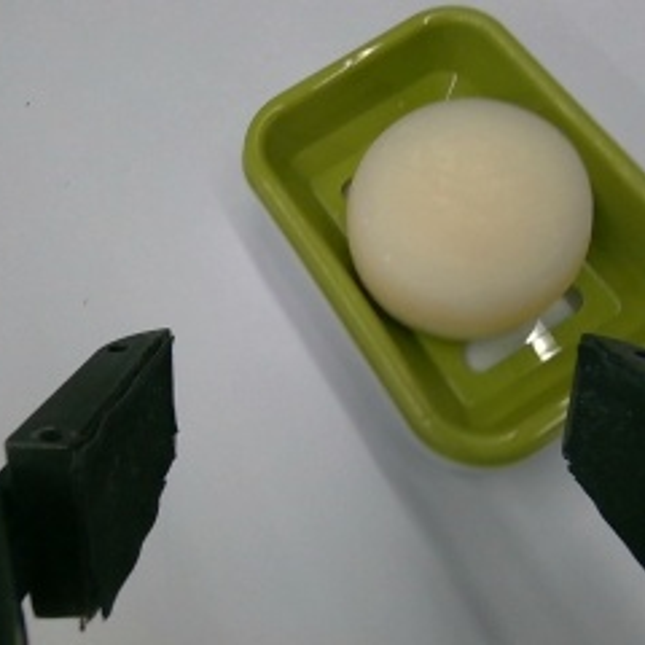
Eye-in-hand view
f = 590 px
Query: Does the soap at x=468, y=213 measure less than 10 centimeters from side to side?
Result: Yes.
